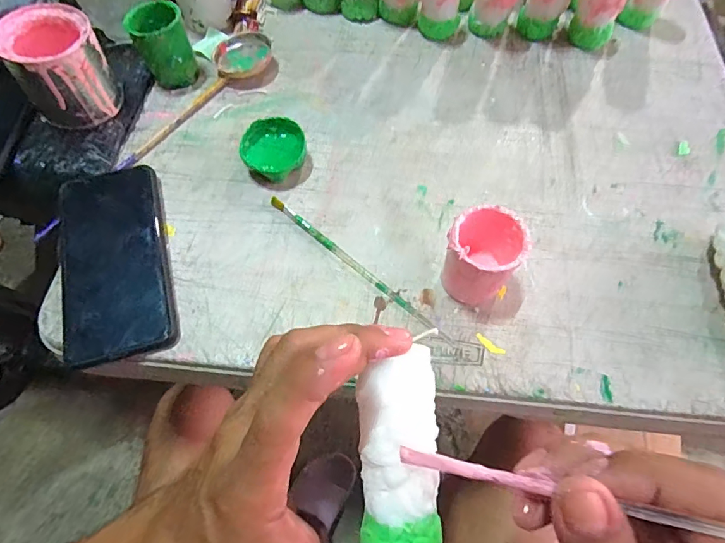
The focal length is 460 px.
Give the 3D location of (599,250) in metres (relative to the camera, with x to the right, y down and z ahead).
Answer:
(0.191, -0.017, 0.366)

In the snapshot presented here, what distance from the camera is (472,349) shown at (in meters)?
0.331

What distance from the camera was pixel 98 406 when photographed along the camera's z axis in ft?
3.340

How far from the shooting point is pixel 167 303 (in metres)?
0.334

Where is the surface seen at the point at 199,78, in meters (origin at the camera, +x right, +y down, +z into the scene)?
(-0.162, -0.192, 0.454)

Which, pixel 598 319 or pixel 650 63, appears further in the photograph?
pixel 650 63

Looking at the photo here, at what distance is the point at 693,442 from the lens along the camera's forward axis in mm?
1044

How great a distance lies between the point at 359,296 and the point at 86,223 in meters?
0.222

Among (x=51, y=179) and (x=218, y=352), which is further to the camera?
(x=51, y=179)

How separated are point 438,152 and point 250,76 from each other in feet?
0.656

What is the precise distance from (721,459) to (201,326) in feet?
3.927

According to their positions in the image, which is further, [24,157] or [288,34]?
[288,34]

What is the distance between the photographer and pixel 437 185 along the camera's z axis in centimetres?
39.7

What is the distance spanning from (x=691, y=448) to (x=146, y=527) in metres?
1.214

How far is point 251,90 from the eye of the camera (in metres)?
0.451

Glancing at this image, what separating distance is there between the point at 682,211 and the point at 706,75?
191 millimetres

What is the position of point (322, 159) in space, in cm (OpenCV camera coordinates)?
(-3.6, -10.0, 40.8)

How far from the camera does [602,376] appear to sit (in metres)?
0.320

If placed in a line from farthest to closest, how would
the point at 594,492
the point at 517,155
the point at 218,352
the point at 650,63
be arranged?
the point at 650,63 → the point at 517,155 → the point at 218,352 → the point at 594,492

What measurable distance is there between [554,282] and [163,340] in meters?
0.295

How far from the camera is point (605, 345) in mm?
331

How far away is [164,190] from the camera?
38.8 cm

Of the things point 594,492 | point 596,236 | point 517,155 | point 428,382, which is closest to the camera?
point 594,492
